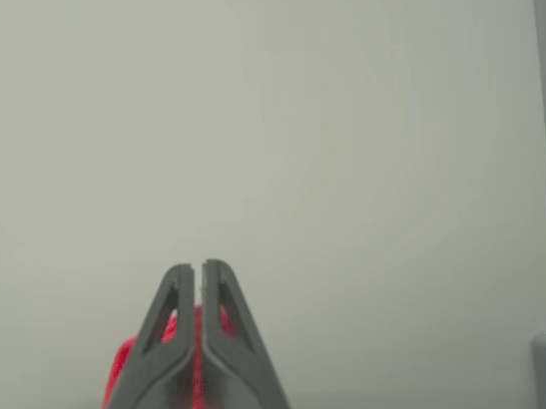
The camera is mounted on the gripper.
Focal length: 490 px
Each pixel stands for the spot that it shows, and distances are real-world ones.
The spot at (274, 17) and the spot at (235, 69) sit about 5.4 cm from each other.
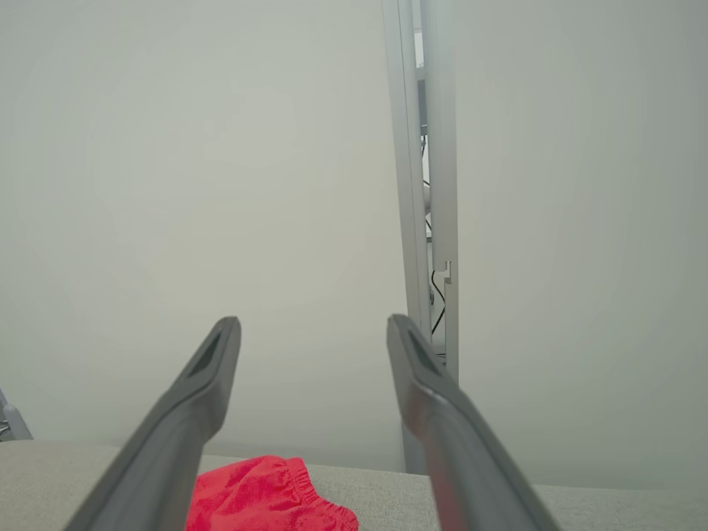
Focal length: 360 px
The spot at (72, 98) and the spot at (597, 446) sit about 96.0 cm from each other.
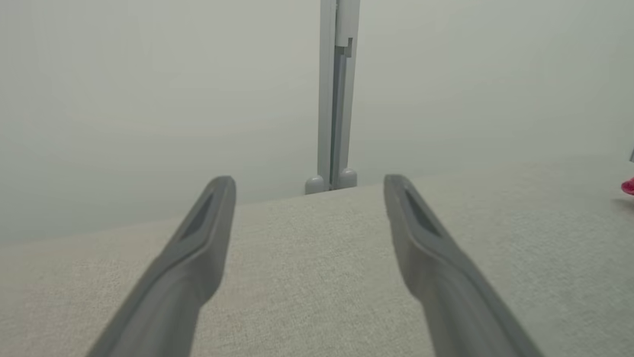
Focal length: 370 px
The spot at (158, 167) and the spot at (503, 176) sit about 51.7 cm from each other.
